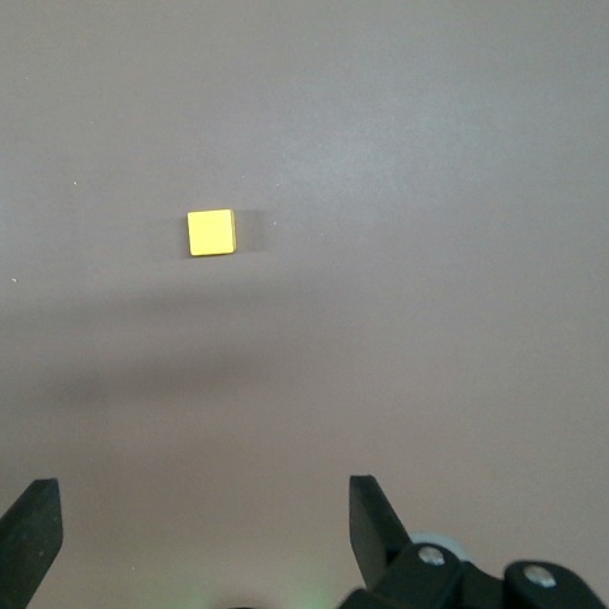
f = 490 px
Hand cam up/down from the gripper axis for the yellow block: up
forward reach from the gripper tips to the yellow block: 0.436 meters
